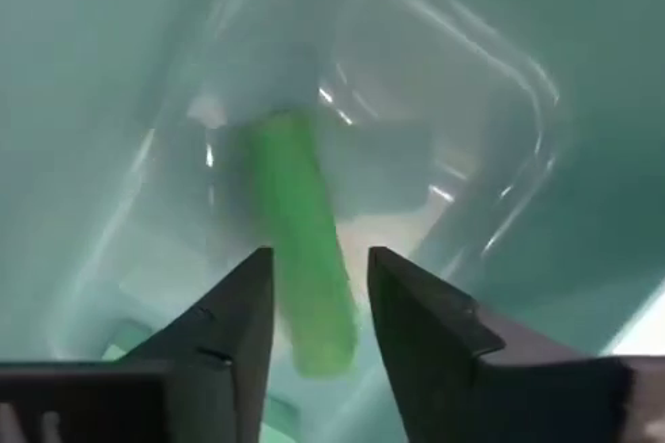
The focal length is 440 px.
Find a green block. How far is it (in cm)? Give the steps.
Location: (299, 260)
Edge pixels: (270, 115), (334, 376)
Size in the image = √((334 − 270)² + (376 − 115)²) = 269 px
Actual size ≈ 8.8 cm
Depth = focal length × actual size ÷ size in the image = 440 × 8.8 ÷ 269 = 14.4 cm
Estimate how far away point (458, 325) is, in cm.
6.7
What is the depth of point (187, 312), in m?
0.071
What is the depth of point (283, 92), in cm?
13.9
